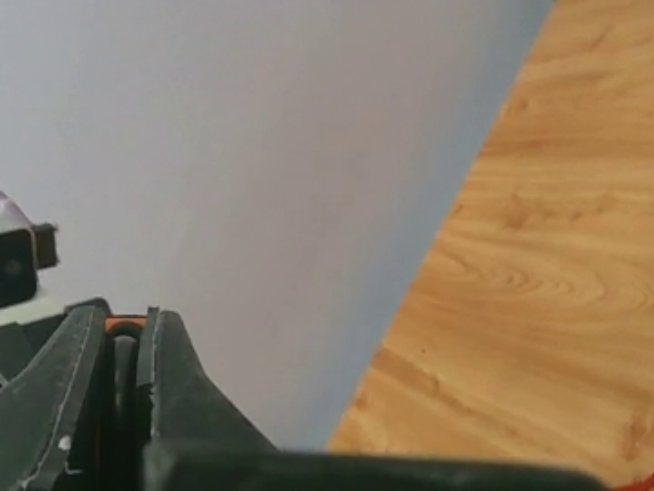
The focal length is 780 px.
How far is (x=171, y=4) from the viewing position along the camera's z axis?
2.552 ft

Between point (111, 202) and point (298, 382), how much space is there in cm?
29.4

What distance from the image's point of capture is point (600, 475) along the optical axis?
1.911 feet

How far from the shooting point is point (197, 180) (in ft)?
2.67

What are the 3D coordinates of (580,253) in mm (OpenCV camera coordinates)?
(199, 6, 698)

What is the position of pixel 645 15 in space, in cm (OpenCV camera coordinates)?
(27.8, -20.8, 78.0)

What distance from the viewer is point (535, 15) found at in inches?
37.79

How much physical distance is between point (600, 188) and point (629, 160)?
3.0cm

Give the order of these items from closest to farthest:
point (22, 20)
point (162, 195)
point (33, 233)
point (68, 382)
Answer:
point (68, 382) → point (33, 233) → point (22, 20) → point (162, 195)

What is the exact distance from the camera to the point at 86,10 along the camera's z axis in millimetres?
741

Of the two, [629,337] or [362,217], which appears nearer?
[629,337]

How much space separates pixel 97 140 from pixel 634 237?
48.0 centimetres

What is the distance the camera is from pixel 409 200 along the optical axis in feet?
3.02

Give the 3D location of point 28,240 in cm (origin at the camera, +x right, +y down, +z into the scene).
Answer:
(-14.4, -0.2, 35.8)

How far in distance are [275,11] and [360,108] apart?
0.14 meters

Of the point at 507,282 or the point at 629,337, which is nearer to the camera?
the point at 629,337

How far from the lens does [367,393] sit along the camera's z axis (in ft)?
2.75

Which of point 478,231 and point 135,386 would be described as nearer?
point 135,386

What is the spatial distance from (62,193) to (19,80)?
12.0 cm

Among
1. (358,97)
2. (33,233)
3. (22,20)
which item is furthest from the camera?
(358,97)

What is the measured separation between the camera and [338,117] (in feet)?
2.86

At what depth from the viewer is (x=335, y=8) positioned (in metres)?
0.85

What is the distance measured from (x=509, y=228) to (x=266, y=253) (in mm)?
244
